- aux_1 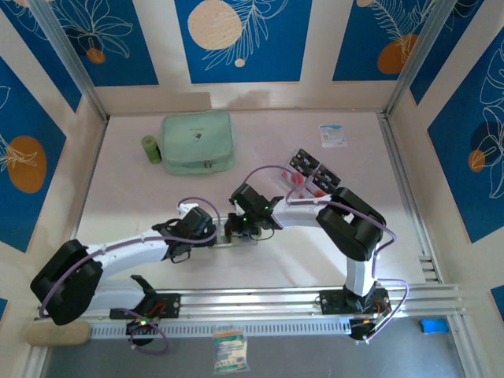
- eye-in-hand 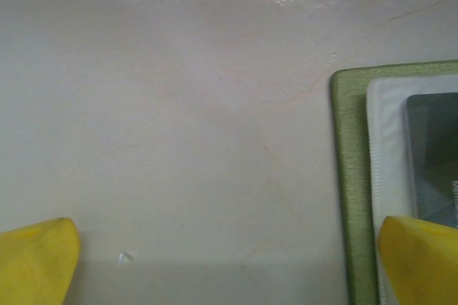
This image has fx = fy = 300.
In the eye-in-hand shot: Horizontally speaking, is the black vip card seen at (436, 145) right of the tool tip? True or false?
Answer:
True
